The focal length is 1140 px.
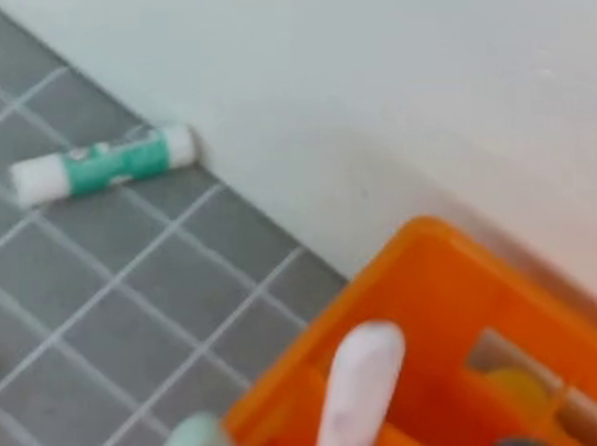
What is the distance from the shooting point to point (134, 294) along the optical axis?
0.488m

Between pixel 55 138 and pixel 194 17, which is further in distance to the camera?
pixel 55 138

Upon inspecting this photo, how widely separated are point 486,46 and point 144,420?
0.199 meters

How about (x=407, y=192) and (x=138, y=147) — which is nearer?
(x=407, y=192)

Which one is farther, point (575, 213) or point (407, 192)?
point (407, 192)

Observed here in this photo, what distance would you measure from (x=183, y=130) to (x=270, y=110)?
0.061m

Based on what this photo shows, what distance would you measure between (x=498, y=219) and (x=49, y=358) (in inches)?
7.39

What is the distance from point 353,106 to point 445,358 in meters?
0.104

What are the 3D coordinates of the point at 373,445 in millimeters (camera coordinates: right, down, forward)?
(22, 67, 346)

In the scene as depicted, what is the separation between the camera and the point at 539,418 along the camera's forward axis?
39.4cm

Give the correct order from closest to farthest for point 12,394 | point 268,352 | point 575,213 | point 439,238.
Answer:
1. point 439,238
2. point 575,213
3. point 12,394
4. point 268,352

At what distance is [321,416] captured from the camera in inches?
13.97

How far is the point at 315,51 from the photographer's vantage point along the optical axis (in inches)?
17.17

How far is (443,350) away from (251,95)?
13.7 cm

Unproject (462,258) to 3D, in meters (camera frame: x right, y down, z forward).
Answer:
(0.054, 0.012, 0.388)

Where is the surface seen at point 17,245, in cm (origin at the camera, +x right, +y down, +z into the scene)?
(-12.2, 1.0, 49.0)

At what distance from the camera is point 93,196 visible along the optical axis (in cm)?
51.2

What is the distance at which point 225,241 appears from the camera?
0.512m

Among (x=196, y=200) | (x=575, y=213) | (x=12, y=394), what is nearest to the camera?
(x=575, y=213)

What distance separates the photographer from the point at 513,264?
441mm

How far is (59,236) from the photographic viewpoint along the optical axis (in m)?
0.497

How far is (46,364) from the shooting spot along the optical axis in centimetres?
46.3

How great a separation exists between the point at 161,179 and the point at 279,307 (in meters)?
0.083
